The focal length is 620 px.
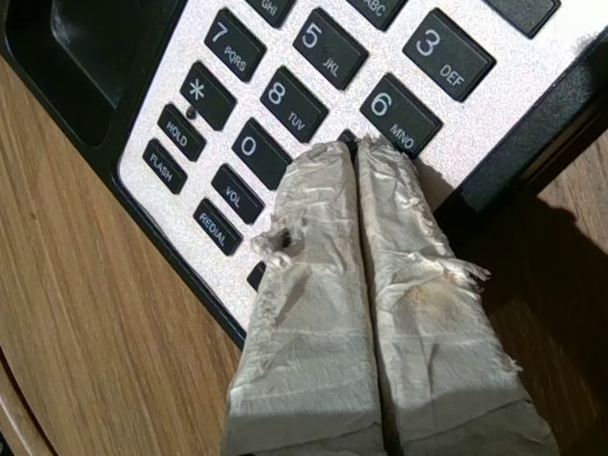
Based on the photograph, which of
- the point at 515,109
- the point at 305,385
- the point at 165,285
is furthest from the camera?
the point at 165,285

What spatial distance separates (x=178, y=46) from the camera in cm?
16.5

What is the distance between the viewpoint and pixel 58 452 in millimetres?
291

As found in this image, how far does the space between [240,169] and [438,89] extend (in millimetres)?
57

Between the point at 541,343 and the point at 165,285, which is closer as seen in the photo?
the point at 541,343

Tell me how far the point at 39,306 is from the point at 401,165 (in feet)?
0.701

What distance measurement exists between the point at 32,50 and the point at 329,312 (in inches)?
6.28

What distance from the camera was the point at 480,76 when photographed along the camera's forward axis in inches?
4.91

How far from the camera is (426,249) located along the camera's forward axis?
0.100 m

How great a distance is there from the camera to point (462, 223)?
13.4cm

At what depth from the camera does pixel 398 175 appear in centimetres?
11.7

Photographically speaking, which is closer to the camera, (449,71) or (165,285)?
(449,71)

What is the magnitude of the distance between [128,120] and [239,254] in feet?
0.178

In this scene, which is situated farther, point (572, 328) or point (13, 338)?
point (13, 338)

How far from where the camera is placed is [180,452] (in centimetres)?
24.5

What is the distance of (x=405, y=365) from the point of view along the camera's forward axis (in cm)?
8.2

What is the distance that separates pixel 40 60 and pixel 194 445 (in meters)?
0.150

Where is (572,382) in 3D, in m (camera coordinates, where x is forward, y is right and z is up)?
(0.155, 0.066, -0.038)

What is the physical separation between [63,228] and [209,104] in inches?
4.84

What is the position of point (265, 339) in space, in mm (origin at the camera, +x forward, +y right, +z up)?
(87, -5, -16)

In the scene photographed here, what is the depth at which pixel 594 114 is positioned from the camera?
11.6 cm

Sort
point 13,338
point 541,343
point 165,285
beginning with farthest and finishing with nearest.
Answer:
1. point 13,338
2. point 165,285
3. point 541,343

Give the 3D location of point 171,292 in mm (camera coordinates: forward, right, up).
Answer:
(230, -49, -24)
